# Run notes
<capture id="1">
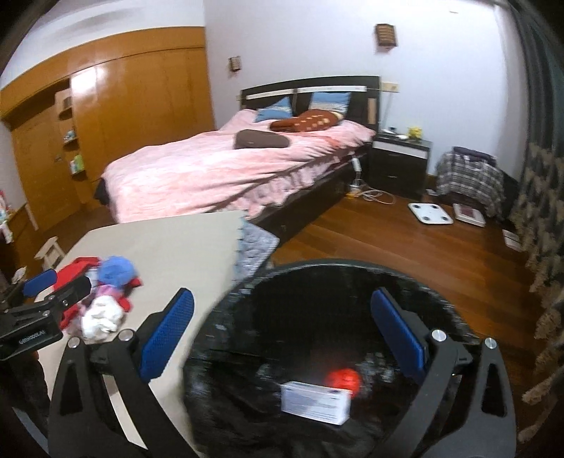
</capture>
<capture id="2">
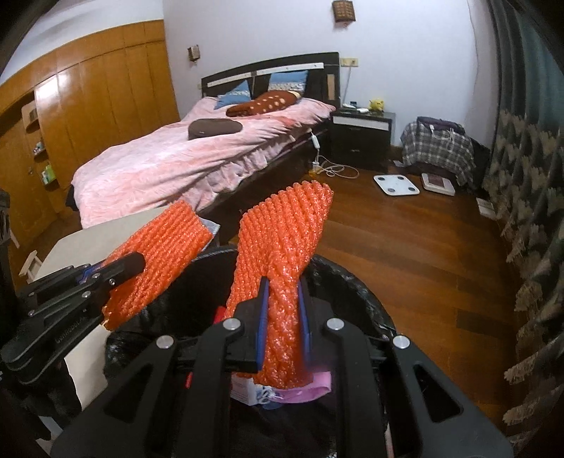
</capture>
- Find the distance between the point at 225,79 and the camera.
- 2.08m
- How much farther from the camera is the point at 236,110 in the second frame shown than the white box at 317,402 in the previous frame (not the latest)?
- 1.20m
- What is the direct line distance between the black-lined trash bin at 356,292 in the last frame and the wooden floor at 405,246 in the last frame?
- 0.86m
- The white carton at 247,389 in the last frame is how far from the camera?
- 0.25m
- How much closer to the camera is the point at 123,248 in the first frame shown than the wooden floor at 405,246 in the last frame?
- 0.52m
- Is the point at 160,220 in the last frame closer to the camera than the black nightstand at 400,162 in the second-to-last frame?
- Yes
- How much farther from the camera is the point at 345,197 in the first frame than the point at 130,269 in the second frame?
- 1.48m
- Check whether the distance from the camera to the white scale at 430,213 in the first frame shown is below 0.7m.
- No
